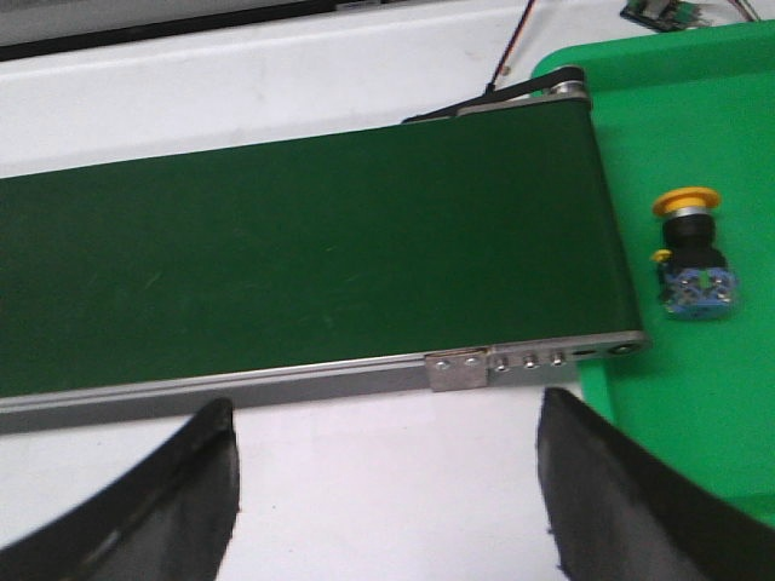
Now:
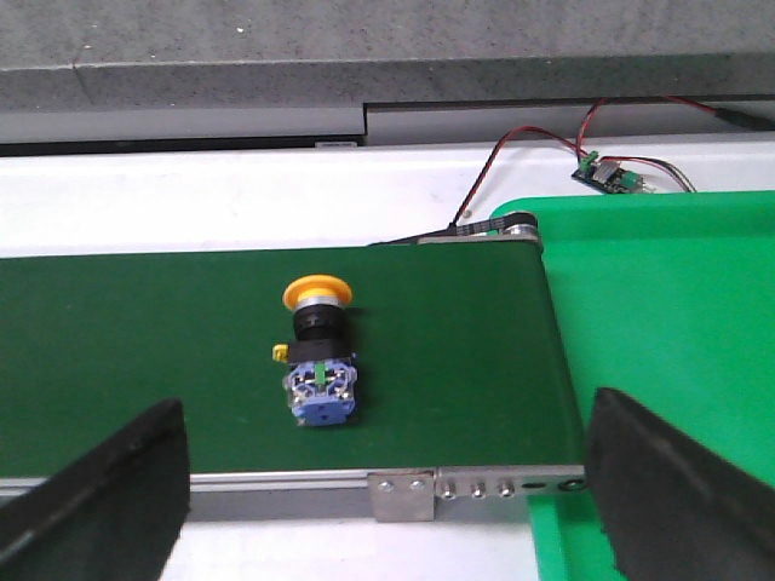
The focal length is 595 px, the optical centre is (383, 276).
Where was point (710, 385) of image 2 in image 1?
[768, 235]
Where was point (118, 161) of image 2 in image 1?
[134, 50]
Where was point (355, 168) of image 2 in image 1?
[381, 31]
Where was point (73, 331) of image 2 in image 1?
[127, 239]
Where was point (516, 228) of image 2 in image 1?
[562, 86]
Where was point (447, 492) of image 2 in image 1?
[500, 366]
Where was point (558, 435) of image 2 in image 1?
[611, 304]
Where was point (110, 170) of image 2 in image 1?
[128, 60]
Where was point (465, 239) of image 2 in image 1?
[508, 104]
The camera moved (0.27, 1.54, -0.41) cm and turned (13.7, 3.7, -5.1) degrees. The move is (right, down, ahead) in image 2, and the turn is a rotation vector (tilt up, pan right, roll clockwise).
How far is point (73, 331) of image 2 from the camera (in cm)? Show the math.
Same point in image 1: (127, 239)
Lens distortion: small
Corrected for the turn = (127, 239) rotated by (-13.7, -3.7, 5.1) degrees = (75, 358)
Parallax in y = 358 - 331 = 27 px
Pixels from centre = 358 - 276 = 82 px
Depth = (focal length · move down - pixels from centre · move ahead) / parallax = (595 · 1.54 - 82 · (-0.41)) / 27 = (916.3 - (-33.62)) / 27 = 949.92 / 27 = 35.2 cm
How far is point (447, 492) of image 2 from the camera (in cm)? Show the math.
Same point in image 1: (500, 366)
Lens distortion: small
Corrected for the turn = (500, 366) rotated by (-13.7, -3.7, 5.1) degrees = (452, 527)
Parallax in y = 527 - 492 = 35 px
Pixels from centre = 527 - 276 = 251 px
Depth = (focal length · move down - pixels from centre · move ahead) / parallax = (595 · 1.54 - 251 · (-0.41)) / 35 = (916.3 - (-102.91)) / 35 = 1019.21 / 35 = 29.1 cm
